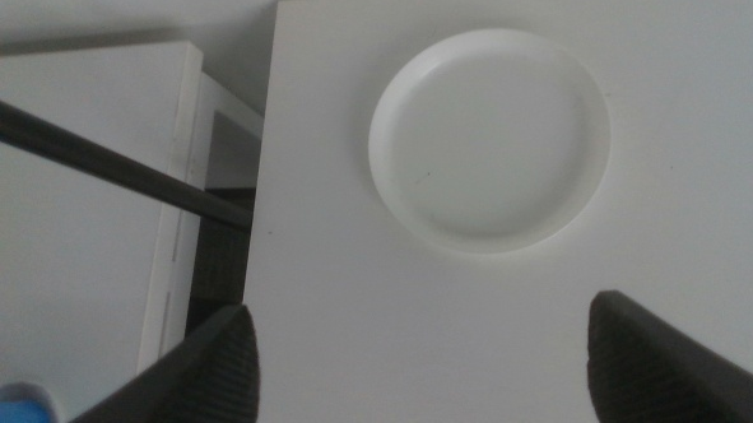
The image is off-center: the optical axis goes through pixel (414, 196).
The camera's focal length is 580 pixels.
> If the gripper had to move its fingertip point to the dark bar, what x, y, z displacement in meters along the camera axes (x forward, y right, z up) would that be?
(0.226, -0.181, 0.044)
